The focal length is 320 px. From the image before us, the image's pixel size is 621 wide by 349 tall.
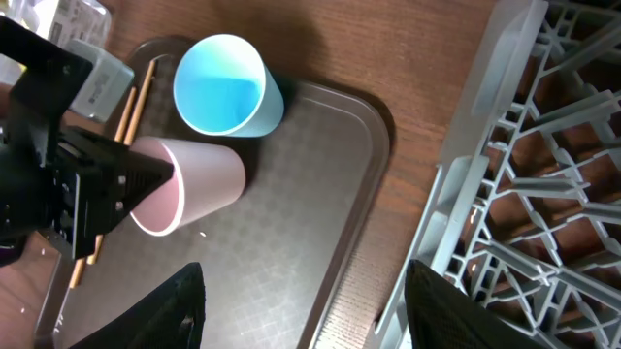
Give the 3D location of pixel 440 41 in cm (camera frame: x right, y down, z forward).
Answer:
(12.1, -12.0, 28.5)

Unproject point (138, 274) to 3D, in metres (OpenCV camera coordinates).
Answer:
(-0.186, 0.112, 0.343)

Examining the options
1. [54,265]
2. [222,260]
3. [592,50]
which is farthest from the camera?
[54,265]

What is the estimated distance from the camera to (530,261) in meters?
0.19

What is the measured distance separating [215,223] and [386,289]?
17.9 cm

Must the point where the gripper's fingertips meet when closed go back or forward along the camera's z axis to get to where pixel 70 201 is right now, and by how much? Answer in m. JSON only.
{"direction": "forward", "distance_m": 0.094}

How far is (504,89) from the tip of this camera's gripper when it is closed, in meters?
0.17

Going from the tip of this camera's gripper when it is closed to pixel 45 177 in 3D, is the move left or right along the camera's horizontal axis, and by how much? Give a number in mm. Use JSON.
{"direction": "left", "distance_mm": 159}

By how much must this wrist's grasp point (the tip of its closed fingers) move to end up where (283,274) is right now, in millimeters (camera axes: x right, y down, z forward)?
(-23, 65, 212)

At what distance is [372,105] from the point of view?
29.7 cm

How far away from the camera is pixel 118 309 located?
348 millimetres

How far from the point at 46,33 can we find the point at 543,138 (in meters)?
0.46

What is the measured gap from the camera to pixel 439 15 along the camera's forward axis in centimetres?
28.6

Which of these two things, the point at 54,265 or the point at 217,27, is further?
the point at 54,265

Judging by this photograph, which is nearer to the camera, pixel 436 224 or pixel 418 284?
pixel 418 284

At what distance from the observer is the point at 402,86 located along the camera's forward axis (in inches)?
11.46

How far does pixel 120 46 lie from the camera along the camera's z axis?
0.36m

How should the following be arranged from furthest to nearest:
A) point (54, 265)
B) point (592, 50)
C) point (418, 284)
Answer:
point (54, 265) > point (592, 50) > point (418, 284)

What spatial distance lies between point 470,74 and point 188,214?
266 millimetres

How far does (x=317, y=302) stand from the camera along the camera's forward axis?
0.975 ft

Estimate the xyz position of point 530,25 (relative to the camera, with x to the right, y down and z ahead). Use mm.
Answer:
(128, -85, 179)

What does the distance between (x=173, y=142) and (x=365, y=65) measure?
0.612 feet

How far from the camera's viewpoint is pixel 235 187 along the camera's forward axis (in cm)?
30.1

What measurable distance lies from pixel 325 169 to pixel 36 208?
0.21 m

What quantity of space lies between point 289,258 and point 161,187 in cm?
13.4

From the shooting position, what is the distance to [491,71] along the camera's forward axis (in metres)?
0.21

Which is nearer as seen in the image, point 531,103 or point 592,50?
point 592,50
